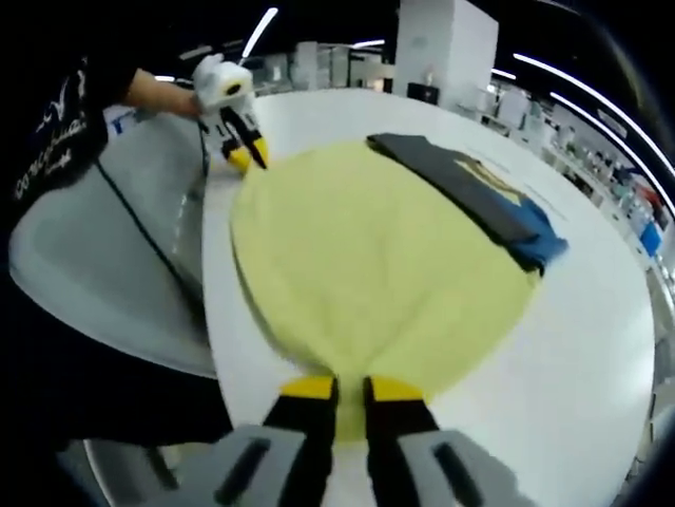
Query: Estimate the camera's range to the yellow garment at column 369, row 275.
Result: Around 16.3 cm.
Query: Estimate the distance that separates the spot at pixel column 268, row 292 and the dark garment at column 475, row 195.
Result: Around 27.2 cm.
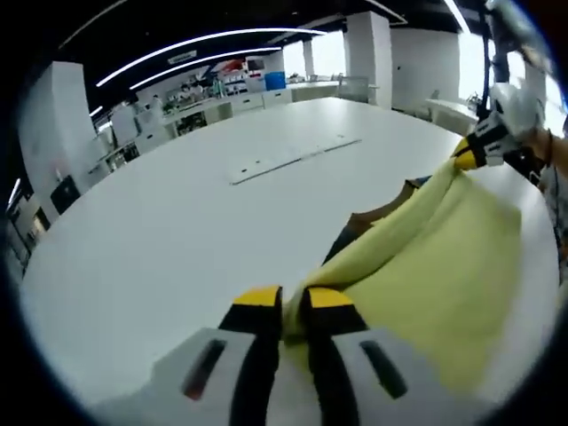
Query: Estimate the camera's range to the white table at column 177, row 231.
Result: Around 21.5 cm.
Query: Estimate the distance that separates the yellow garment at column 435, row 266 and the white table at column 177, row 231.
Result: Around 29.7 cm.
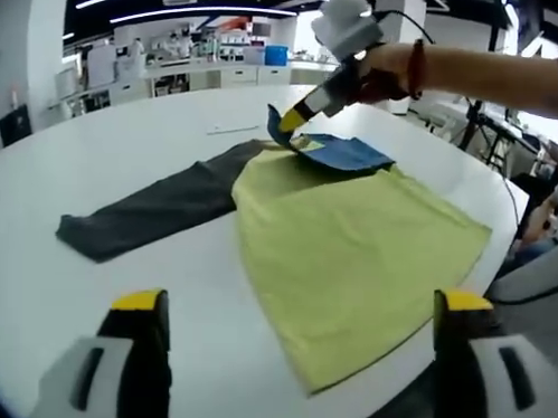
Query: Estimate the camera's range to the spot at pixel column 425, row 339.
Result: Around 16.8 cm.
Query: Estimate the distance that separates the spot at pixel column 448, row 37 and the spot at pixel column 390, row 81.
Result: Around 513.5 cm.
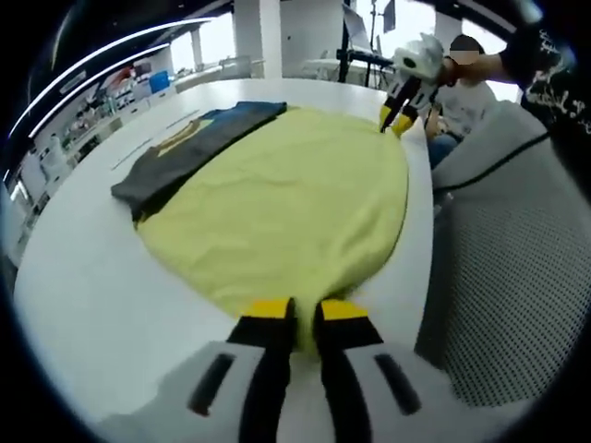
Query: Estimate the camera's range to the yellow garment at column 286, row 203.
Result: Around 18.2 cm.
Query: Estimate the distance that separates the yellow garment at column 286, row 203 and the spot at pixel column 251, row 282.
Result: Around 8.2 cm.
